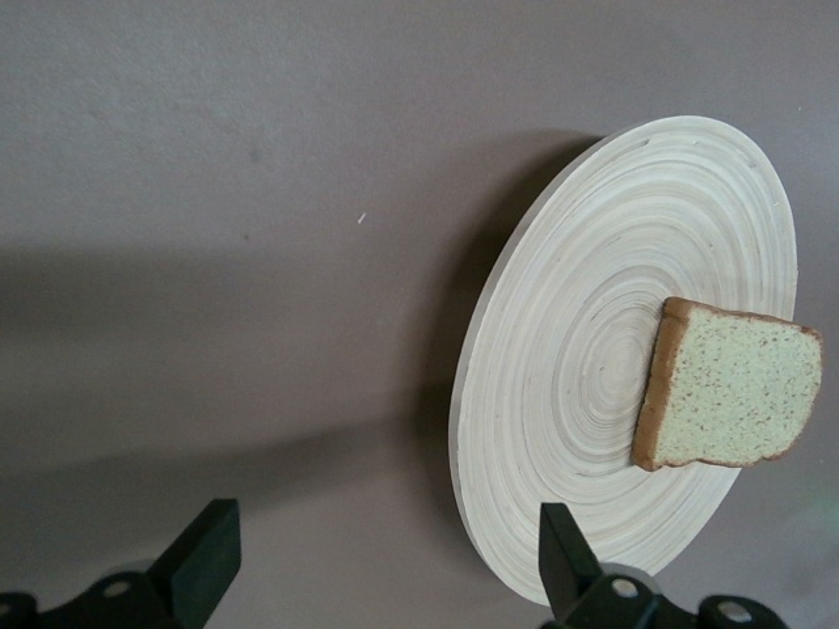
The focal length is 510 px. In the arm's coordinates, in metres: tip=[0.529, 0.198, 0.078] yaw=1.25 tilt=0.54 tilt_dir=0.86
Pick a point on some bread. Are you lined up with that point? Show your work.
Bread: pixel (736, 376)
Going straight down, the gripper lands at: (313, 412)
Error right in the picture ≈ 0.280 m
Error up in the picture ≈ -0.031 m (as if seen from straight overhead; perspective puts the point's pixel above the landing spot)
Picture right, in the arm's axes = (cos(yaw), sin(yaw)) = (cos(1.25), sin(1.25)) = (0.315, 0.949)
Picture up, in the arm's axes = (-sin(yaw), cos(yaw)) = (-0.949, 0.315)
Move = error right × picture right + error up × picture up = 0.280 × (0.315, 0.949) + (-0.031) × (-0.949, 0.315) = (0.118, 0.256) m
Target = tip + move = (0.529, 0.198) + (0.118, 0.256) = (0.647, 0.454) m
Distance to move = √(0.118² + 0.256²) = 0.282 m
Lined up (within 0.02 m)? 0.282 ≥ 0.02, so no
